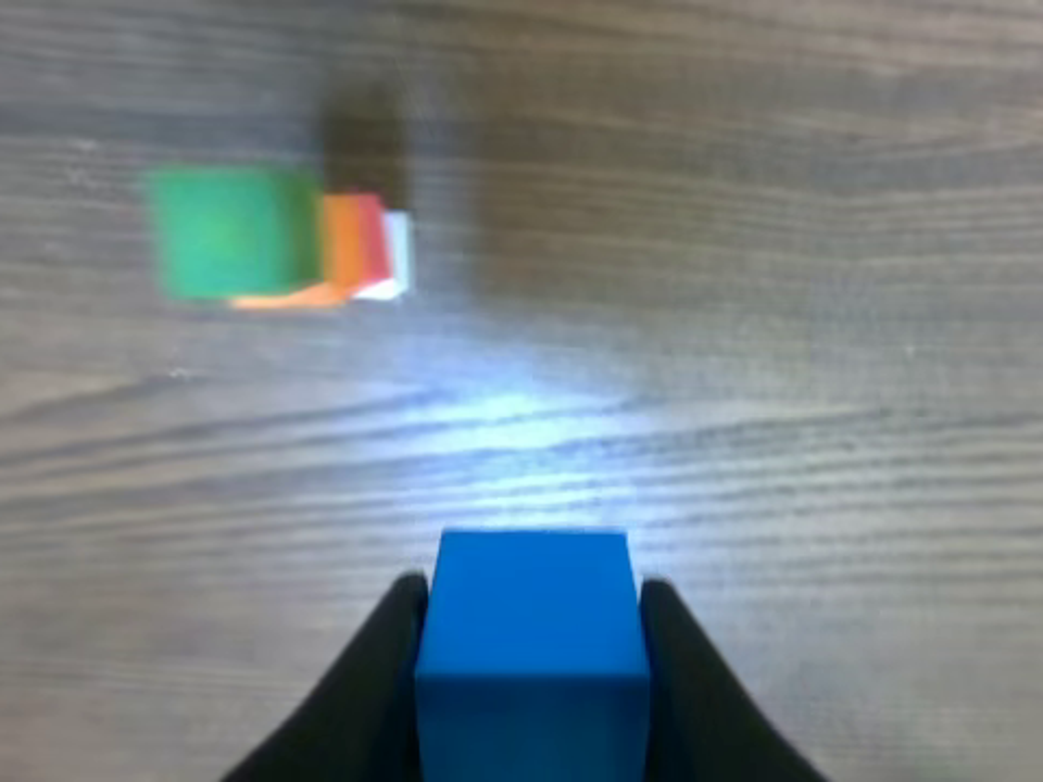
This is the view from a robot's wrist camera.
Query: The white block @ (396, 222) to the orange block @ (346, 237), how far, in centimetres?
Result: 4.5 cm.
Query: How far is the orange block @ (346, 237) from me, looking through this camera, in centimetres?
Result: 18.5 cm.
